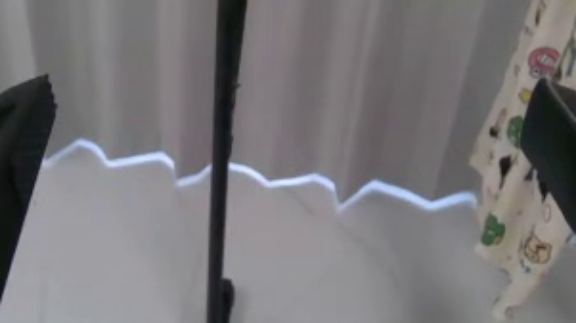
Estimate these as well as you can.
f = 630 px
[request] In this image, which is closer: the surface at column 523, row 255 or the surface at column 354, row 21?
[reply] surface at column 523, row 255
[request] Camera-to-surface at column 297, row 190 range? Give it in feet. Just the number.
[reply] 5.4
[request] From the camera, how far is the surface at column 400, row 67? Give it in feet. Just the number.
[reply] 4.8
